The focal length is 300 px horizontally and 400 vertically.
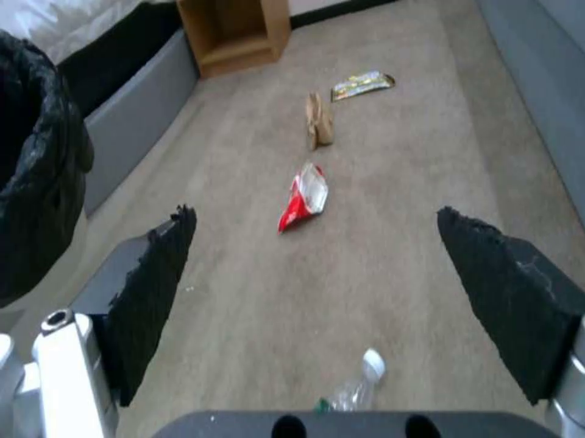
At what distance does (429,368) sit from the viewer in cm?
42.6

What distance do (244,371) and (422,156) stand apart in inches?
20.86

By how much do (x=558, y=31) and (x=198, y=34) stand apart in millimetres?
1346

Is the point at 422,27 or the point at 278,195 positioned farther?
the point at 422,27

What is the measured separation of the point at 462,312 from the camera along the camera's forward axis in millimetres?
459

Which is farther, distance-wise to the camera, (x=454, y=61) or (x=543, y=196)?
(x=454, y=61)

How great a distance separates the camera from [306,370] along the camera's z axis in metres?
0.475

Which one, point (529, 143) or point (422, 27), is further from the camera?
point (422, 27)

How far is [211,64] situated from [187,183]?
0.693m

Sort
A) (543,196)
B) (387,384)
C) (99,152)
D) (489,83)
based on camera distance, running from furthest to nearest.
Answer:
(99,152) > (489,83) > (543,196) > (387,384)

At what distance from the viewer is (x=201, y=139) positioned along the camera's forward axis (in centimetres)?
107.8

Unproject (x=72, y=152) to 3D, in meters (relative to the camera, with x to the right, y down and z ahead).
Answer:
(-0.308, -0.072, 0.413)

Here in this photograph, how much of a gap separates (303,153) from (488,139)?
1.476 ft

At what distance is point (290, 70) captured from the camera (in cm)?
123.2

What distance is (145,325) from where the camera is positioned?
0.277 ft

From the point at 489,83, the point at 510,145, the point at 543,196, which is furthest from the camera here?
the point at 489,83

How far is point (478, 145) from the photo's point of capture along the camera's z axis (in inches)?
26.29

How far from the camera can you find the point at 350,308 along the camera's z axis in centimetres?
51.8

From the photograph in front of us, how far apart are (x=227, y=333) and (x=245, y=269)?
0.385 feet

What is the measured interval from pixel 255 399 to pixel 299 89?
865mm

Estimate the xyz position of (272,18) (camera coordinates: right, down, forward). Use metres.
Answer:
(-0.088, -0.675, 1.315)

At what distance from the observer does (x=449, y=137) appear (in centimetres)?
71.2

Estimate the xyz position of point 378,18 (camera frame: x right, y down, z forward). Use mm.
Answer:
(380, -677, 1315)
